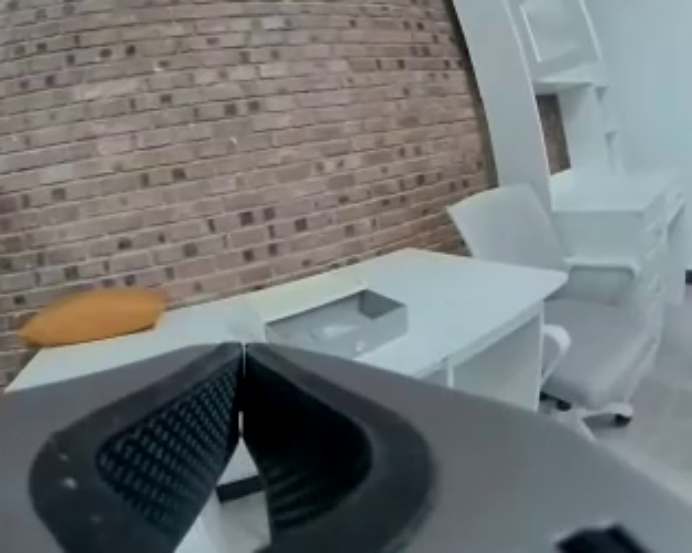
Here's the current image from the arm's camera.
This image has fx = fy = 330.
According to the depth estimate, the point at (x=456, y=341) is 62 centimetres from the camera.
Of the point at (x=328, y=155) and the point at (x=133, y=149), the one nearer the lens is the point at (x=133, y=149).
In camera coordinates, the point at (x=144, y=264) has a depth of 86 centimetres.
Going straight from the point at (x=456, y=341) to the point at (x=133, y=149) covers 93 centimetres.
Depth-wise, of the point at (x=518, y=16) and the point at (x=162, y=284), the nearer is the point at (x=162, y=284).
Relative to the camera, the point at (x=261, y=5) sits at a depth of 86 centimetres.
